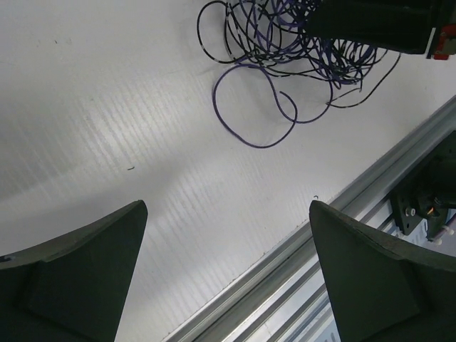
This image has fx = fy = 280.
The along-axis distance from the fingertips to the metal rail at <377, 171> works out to 0.137 meters.
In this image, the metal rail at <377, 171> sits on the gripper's right.
